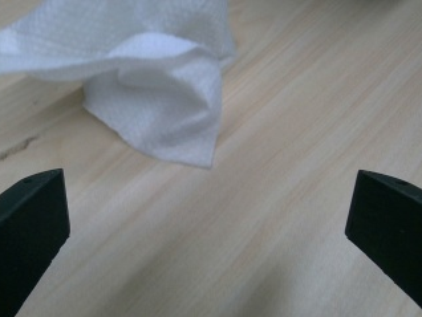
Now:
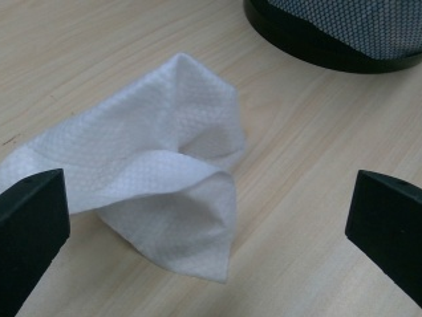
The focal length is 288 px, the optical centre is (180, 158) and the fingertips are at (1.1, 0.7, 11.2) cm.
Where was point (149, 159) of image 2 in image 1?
[133, 41]
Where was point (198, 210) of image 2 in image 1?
[182, 94]
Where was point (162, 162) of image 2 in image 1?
[145, 42]
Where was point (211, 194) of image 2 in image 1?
[196, 75]
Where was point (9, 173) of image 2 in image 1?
out of view
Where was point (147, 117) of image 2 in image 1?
out of view
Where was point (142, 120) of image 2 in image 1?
[125, 1]
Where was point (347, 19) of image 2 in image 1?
out of view
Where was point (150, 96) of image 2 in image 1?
out of view
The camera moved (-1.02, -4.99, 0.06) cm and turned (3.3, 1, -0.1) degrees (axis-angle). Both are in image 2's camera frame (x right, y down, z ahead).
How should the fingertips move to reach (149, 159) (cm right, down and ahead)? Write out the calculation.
Same point in image 1: (133, 41)
Lens distortion: small
Without the rotation = (133, 41) rotated by (-3.3, -1, 0.1) degrees = (129, 60)
Parallax in y = 60 - 159 = -99 px
Pixels from centre = 60 - 158 = -98 px
Depth = (focal length · move down - pixels from centre · move ahead) / parallax = (288 · (-4.99) - (-98) · 0.06) / (-99) = (-1437.12 - (-5.88)) / (-99) = -1431.24 / (-99) = 14.5 cm
Right of the camera = (x - centre x) · depth / focal length = (149 - 180) · 14.5 / 288 = -1.6 cm
Down from the camera = (y - centre y) · depth / focal length = (159 - 158) · 14.5 / 288 = 0.1 cm
From the fingertips = (right, down, depth) - fingertips = (-1.6, 0.1, 14.5) - (1.1, 0.7, 11.2) = (-2.7, -0.6, 3.3) cm
Between the fingers? no
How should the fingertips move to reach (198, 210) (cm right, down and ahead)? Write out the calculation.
Same point in image 1: (182, 94)
Lens distortion: small
Without the rotation = (182, 94) rotated by (-3.3, -1, 0.1) degrees = (177, 111)
Parallax in y = 111 - 210 = -99 px
Pixels from centre = 111 - 158 = -47 px
Depth = (focal length · move down - pixels from centre · move ahead) / parallax = (288 · (-4.99) - (-47) · 0.06) / (-99) = (-1437.12 - (-2.82)) / (-99) = -1434.3 / (-99) = 14.5 cm
Right of the camera = (x - centre x) · depth / focal length = (198 - 180) · 14.5 / 288 = 0.9 cm
Down from the camera = (y - centre y) · depth / focal length = (210 - 158) · 14.5 / 288 = 2.6 cm
From the fingertips = (right, down, depth) - fingertips = (0.9, 2.6, 14.5) - (1.1, 0.7, 11.2) = (-0.2, 1.9, 3.3) cm
Between the fingers? no
